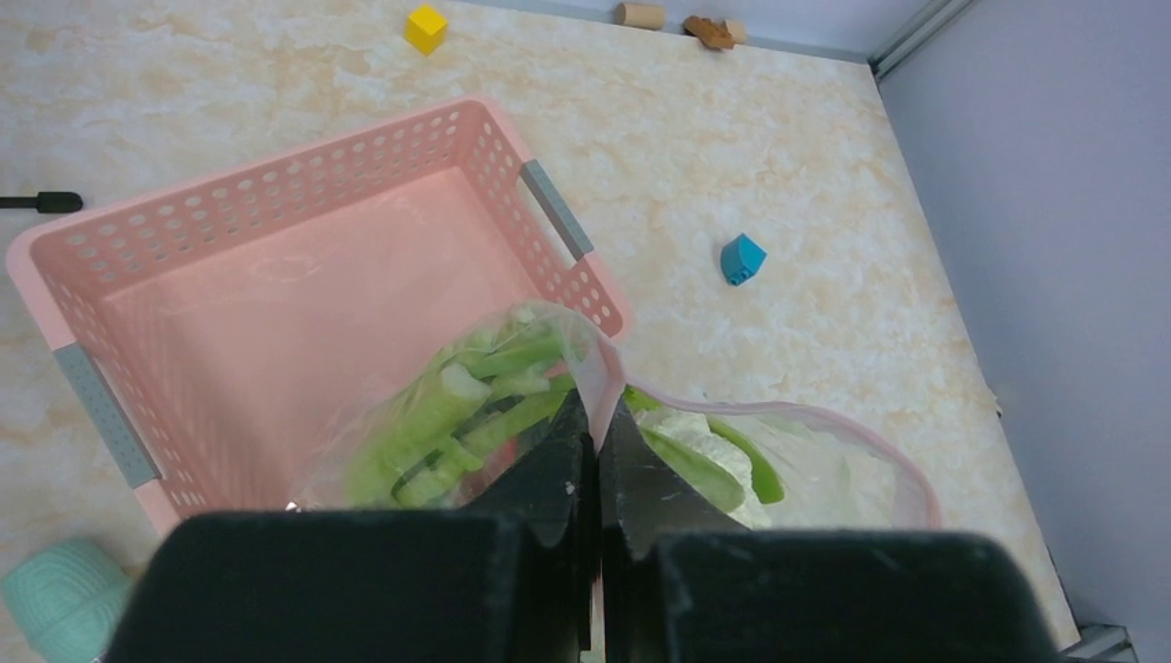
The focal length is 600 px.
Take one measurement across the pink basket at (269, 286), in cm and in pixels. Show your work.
Real size: about 29.7 cm
Opposite edges: (84, 406), (542, 170)
Size in pixels = sqrt((542 - 84)^2 + (406 - 170)^2) = 515 px
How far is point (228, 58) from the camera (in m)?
0.458
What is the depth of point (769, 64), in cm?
70.5
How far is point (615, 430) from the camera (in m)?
0.114
